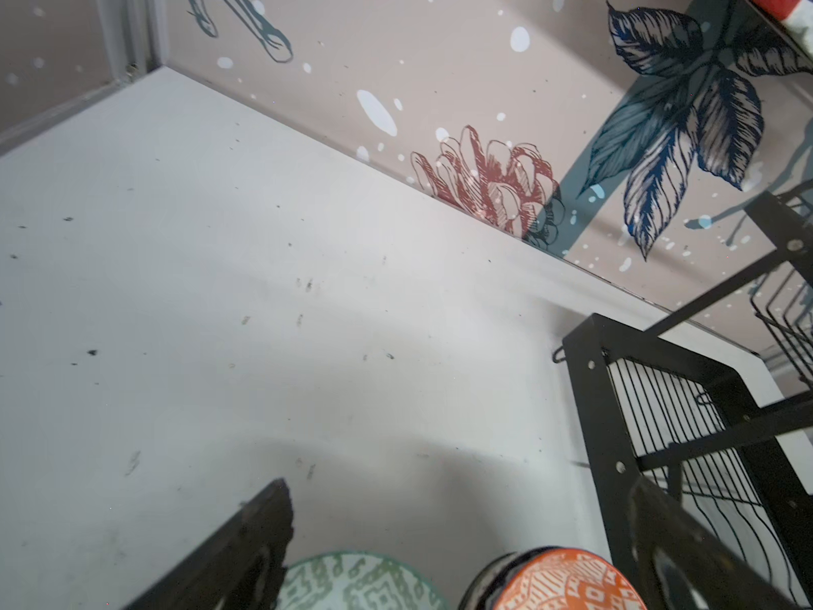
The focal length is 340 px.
Operator: From the tips of the fingers, how far forward along the approach axis is the teal-green bowl @ column 351, row 585?
Robot: About 15 millimetres.
Operator: My hand camera: how far up or down to the teal-green bowl @ column 351, row 585 from my aim?
Robot: Estimate: 77 millimetres down.
Operator: How far are the fingers' ends from the orange bowl @ column 563, row 582?
Robot: About 123 millimetres.
